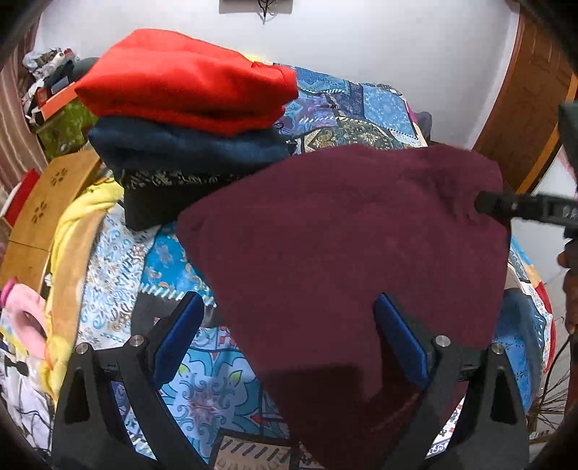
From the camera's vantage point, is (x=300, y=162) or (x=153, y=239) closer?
(x=300, y=162)

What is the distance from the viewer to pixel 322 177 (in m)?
0.19

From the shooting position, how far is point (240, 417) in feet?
0.46

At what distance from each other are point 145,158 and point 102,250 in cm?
16.8

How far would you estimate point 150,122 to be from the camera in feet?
0.54

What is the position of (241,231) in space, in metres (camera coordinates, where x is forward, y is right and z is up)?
(0.179, -0.040, 0.002)

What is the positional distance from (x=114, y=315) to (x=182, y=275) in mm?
119

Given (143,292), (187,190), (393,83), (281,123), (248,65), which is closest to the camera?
(248,65)

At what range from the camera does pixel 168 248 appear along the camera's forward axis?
27.7 centimetres

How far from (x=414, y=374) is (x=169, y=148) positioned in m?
0.25

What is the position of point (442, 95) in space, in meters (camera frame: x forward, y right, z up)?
(1.204, 1.222, 1.103)

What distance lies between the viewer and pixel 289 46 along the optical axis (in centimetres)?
96.8

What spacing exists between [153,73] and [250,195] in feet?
0.50

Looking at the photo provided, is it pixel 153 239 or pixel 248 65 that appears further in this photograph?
pixel 153 239

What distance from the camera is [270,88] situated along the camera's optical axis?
0.587ft

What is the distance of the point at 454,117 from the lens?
1.36 metres

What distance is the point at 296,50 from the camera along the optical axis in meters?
0.99
